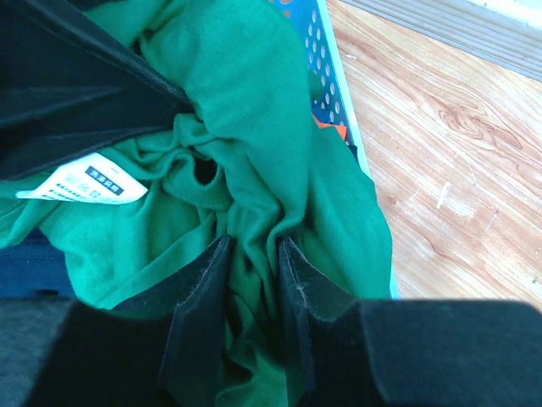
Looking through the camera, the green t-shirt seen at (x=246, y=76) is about 0.12 m away.
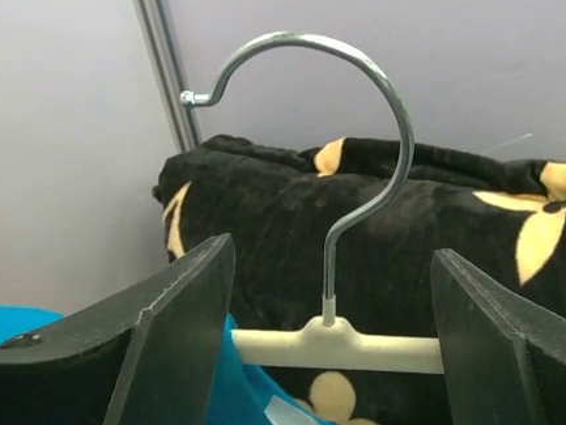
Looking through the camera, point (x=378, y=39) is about 0.55 m away.
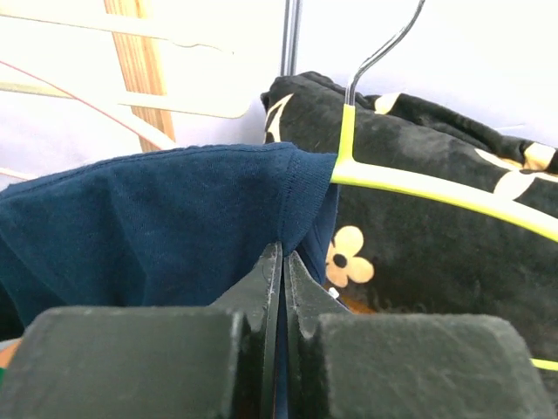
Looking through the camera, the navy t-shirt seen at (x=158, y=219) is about 0.14 m away.
